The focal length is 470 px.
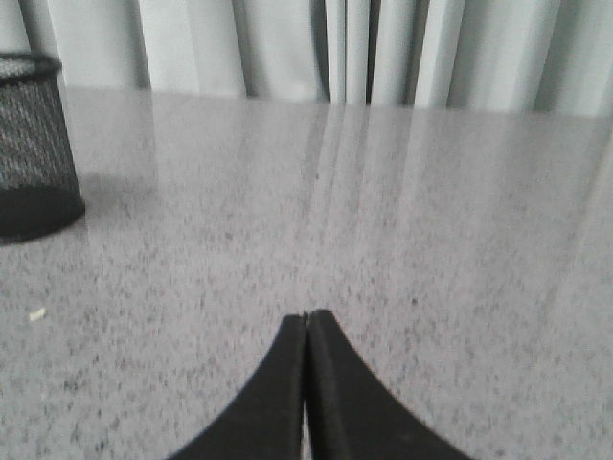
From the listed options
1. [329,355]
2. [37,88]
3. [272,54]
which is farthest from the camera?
[272,54]

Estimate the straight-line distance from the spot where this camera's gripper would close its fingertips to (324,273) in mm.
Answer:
160

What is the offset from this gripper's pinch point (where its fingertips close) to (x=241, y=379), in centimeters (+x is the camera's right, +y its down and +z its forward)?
(-3.0, 3.7, 8.6)

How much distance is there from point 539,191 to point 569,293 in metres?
0.151

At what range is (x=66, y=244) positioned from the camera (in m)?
0.292

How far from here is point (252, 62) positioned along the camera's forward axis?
639mm

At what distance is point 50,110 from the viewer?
28.1cm

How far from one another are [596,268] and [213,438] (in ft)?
0.973

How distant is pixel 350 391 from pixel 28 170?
27.2 centimetres

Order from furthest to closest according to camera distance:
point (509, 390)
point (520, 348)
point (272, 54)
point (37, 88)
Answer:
point (272, 54) → point (37, 88) → point (520, 348) → point (509, 390)

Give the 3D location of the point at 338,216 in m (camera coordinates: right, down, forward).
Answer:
(0.021, -0.003, 0.341)

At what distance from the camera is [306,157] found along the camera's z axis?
44.4 cm

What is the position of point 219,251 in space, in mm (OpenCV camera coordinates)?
(-56, 20, 293)

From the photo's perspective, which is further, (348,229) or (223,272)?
(348,229)

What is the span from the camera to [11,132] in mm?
265

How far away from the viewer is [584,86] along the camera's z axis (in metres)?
0.610

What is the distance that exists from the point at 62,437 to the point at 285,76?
55.1 centimetres

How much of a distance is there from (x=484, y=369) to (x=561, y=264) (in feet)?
0.396

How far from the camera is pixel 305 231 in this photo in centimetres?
31.9

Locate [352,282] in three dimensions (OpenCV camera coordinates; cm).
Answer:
(2.5, 3.6, 27.0)

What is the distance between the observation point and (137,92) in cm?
62.0

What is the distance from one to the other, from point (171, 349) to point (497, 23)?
0.555 meters

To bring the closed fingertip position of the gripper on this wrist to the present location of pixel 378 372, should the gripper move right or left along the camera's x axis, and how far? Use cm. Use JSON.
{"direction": "right", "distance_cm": 3.0}

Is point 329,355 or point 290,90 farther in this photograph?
point 290,90

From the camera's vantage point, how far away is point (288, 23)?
61.1cm

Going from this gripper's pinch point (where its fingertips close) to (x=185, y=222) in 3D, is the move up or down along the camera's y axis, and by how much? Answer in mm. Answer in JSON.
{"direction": "up", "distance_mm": 30}

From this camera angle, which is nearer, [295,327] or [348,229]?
[295,327]
